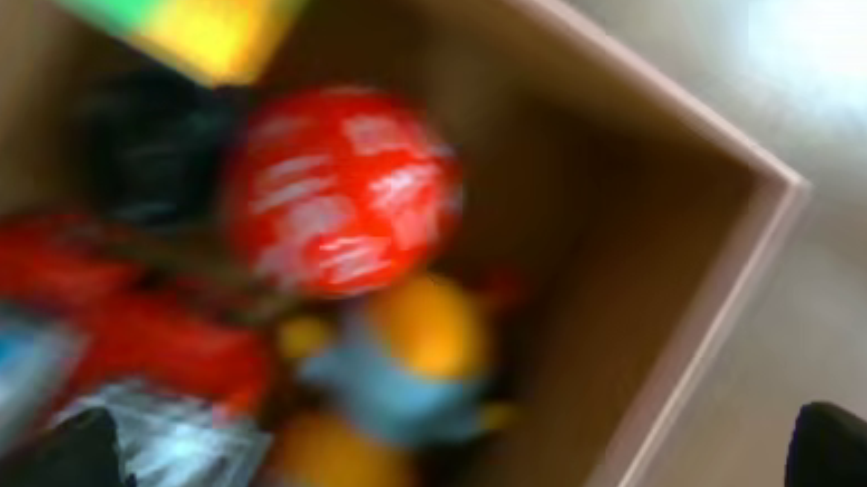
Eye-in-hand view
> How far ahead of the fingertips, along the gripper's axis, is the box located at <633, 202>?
It's 0.151m.
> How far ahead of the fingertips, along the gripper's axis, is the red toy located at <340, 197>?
It's 0.099m.
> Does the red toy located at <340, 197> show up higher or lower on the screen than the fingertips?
The red toy located at <340, 197> is higher in the image.
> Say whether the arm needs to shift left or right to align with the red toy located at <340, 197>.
I'd say left.
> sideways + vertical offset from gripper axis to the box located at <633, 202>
Aligning the claw with the box located at <633, 202> in the end effector's frame takes 0.058m right and 0.041m down.
